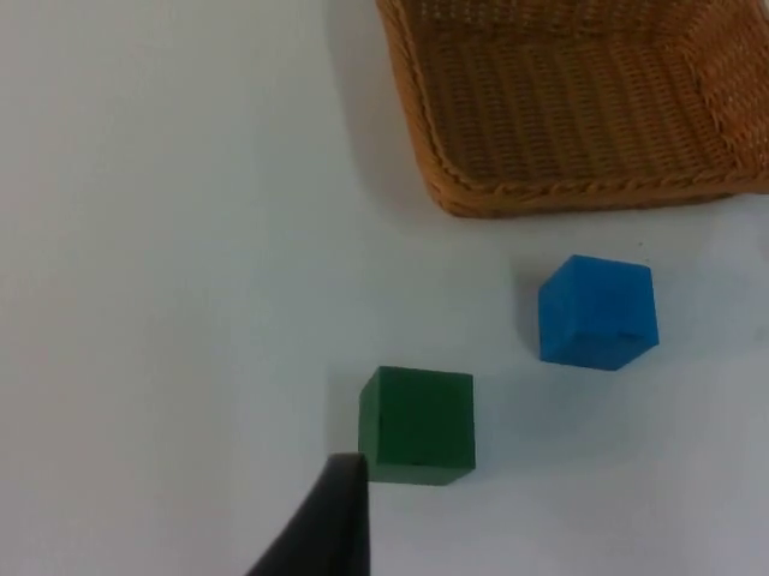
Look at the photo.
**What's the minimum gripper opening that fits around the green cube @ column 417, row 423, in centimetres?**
Around 6.1 centimetres.

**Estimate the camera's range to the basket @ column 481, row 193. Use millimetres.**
Around 407 millimetres.

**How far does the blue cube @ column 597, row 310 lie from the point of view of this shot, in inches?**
Around 16.2 inches.

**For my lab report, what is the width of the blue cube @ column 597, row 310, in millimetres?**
Around 67 millimetres.

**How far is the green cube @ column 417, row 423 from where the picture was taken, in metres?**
Around 0.358 metres.

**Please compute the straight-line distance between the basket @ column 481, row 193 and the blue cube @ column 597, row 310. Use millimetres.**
Around 92 millimetres.

